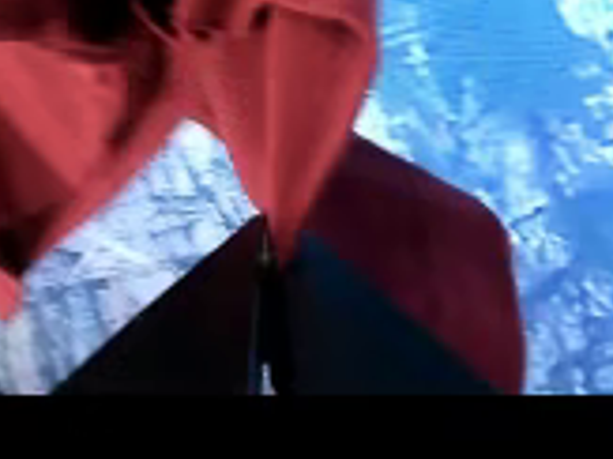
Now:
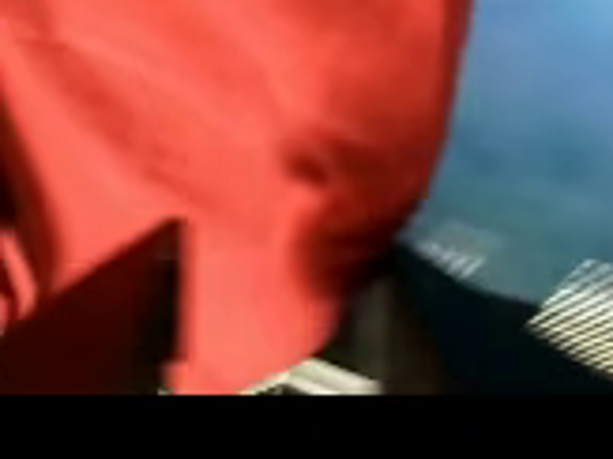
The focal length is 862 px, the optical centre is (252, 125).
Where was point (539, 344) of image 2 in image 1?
on the gripper
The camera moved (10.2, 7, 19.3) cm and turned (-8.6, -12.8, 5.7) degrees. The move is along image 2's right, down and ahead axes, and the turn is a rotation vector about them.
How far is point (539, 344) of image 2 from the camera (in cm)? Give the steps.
Match in image 1: it moves with the camera, so can't triangulate
Estimated depth ≈ 15.3 cm
